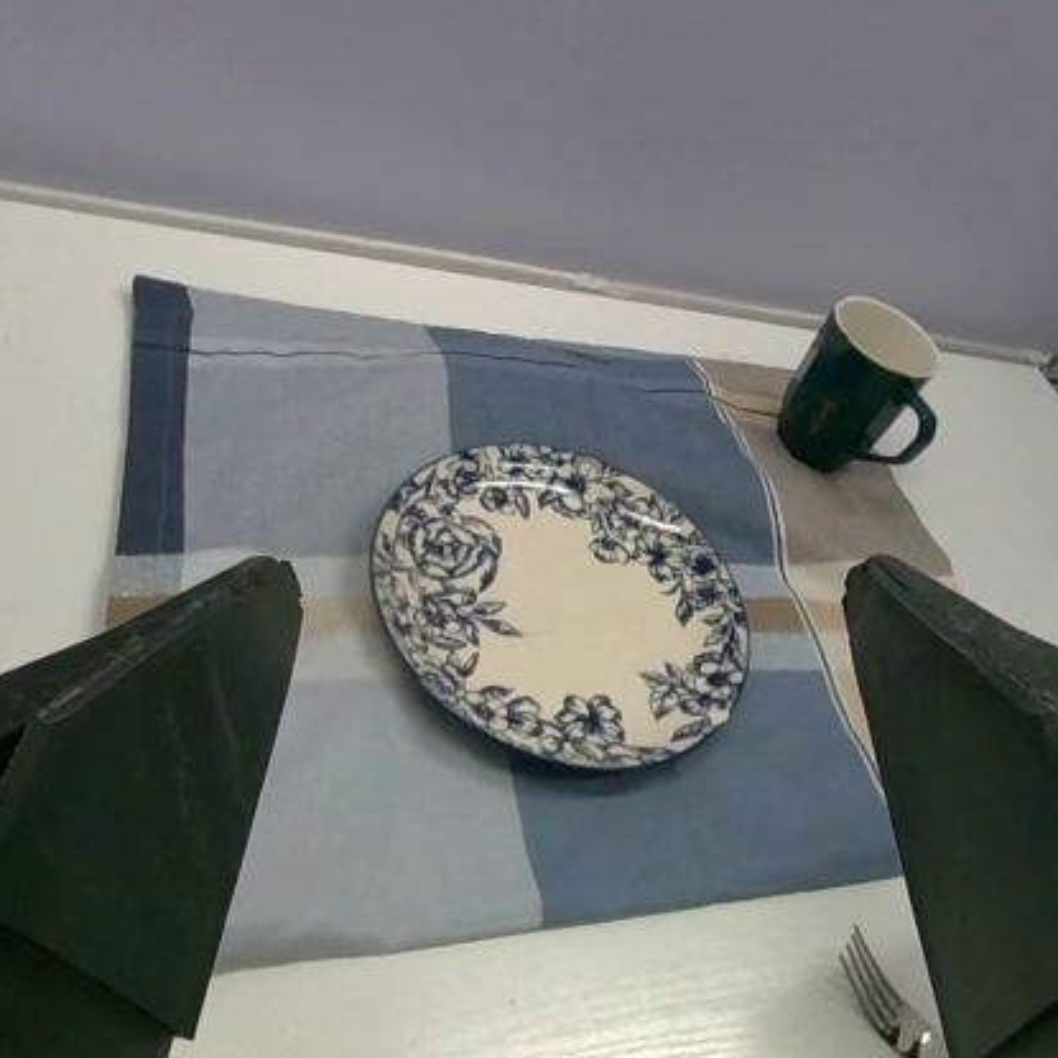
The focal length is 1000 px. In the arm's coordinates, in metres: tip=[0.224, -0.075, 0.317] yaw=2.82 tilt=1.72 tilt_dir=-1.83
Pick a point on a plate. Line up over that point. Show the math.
Plate: pixel (562, 608)
Going straight down, the gripper lands: below the image
Gap right in the image ≈ 0.090 m
Gap up in the image ≈ 0.254 m
Image right, in the arm's axes = (cos(yaw), sin(yaw)) = (cos(2.82), sin(2.82)) = (-0.949, 0.316)
Image up, in the arm's axes = (-sin(yaw), cos(yaw)) = (-0.316, -0.949)
Move = gap right × image right + gap up × image up = 0.090 × (-0.949, 0.316) + 0.254 × (-0.316, -0.949) = (-0.166, -0.213) m
Target = tip + move = (0.224, -0.075) + (-0.166, -0.213) = (0.058, -0.288) m
Distance to move = √((-0.166)² + (-0.213)²) = 0.270 m
Lined up before moving (within 0.02 m)? 0.270 ≥ 0.02, so no
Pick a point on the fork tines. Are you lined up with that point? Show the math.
Fork tines: pixel (880, 990)
Going straight down, the gripper lands: below the image
Gap right in the image ≈ 0.255 m
Gap up in the image ≈ 0.076 m
Image right, in the arm's axes = (cos(yaw), sin(yaw)) = (cos(2.82), sin(2.82)) = (-0.949, 0.316)
Image up, in the arm's axes = (-sin(yaw), cos(yaw)) = (-0.316, -0.949)
Move = gap right × image right + gap up × image up = 0.255 × (-0.949, 0.316) + 0.076 × (-0.316, -0.949) = (-0.266, 0.008) m
Target = tip + move = (0.224, -0.075) + (-0.266, 0.008) = (-0.042, -0.067) m
Distance to move = √((-0.266)² + 0.008²) = 0.266 m
Lined up (within 0.02 m)? 0.266 ≥ 0.02, so no
